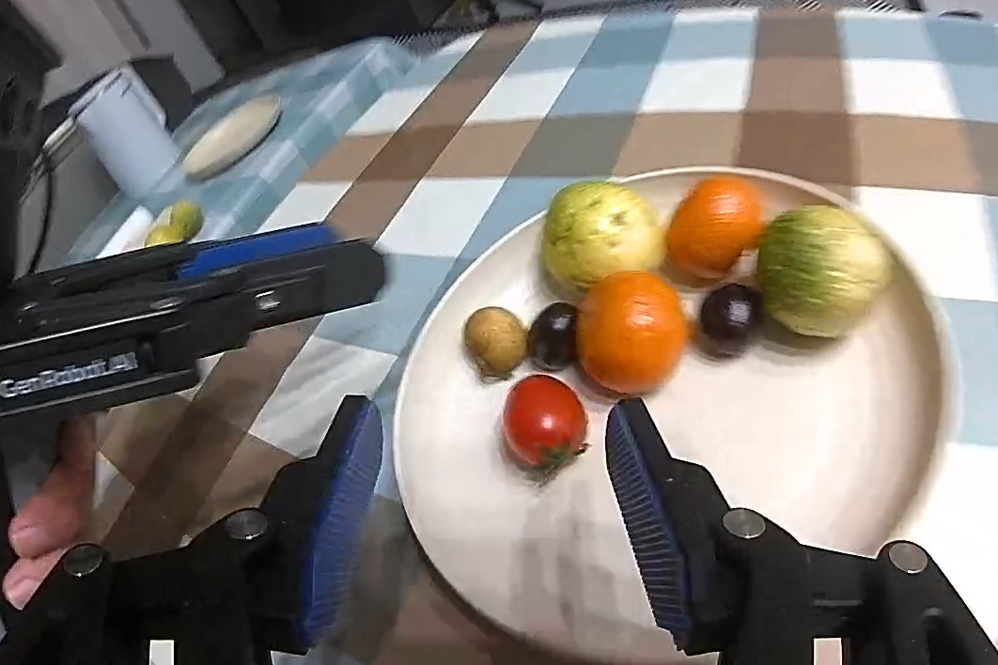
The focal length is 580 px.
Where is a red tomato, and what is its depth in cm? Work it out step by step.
Position in the image: (541, 413)
Opposite edges: (516, 383), (569, 461)
Size in the image = √((569 - 516)² + (461 - 383)²) = 94 px
Real size ≈ 3.2 cm
Depth = focal length × real size / size in the image = 580 × 3.2 / 94 = 19.7 cm
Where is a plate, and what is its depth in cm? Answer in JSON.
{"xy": [239, 130], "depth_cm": 85.4}
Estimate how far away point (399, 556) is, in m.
0.196
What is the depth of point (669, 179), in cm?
24.4
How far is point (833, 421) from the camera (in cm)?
16.4
